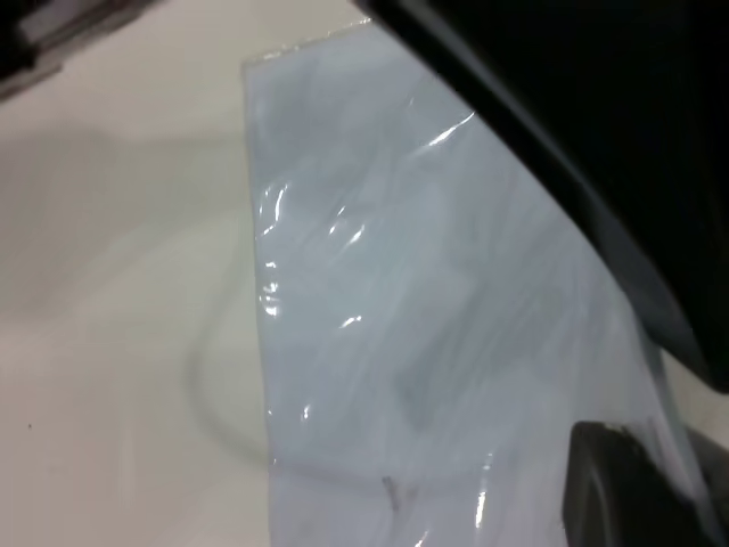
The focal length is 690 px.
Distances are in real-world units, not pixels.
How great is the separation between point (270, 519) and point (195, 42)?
0.859ft

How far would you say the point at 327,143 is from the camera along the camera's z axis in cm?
32.7

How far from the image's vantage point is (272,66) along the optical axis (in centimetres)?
36.6

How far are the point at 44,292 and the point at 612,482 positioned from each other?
32.1 centimetres

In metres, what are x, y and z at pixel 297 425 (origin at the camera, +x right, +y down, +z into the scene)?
(-0.025, 0.059, 0.281)

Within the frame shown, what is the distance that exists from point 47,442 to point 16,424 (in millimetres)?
22

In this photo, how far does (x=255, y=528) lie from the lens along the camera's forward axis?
27.5 cm

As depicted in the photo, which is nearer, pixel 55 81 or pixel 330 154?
pixel 330 154

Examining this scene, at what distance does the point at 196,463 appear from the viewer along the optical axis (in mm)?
291

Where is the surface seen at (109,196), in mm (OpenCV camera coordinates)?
(-130, -44, 366)

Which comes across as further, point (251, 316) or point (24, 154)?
point (24, 154)

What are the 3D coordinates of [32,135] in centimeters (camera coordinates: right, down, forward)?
(-18.9, -8.4, 40.6)

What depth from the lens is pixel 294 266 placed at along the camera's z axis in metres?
0.308

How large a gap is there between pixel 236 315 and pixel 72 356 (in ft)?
0.279

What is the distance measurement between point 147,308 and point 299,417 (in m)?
0.100

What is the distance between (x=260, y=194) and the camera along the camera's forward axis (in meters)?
0.332

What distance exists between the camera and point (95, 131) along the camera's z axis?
39.0 cm

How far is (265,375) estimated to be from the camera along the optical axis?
301 mm

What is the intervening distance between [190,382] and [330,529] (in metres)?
0.091

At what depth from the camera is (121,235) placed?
0.353 meters
